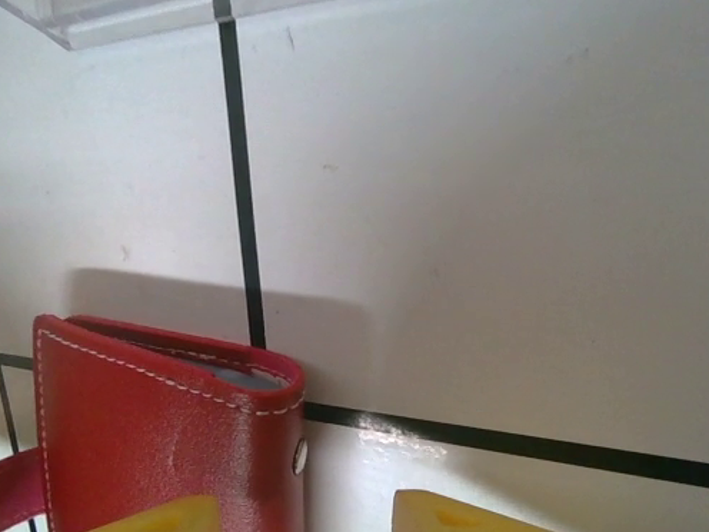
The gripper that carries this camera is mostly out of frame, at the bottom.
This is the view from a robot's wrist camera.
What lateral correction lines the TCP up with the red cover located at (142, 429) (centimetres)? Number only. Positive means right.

-3.3

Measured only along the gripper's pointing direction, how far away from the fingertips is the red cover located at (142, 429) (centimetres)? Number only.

2.4

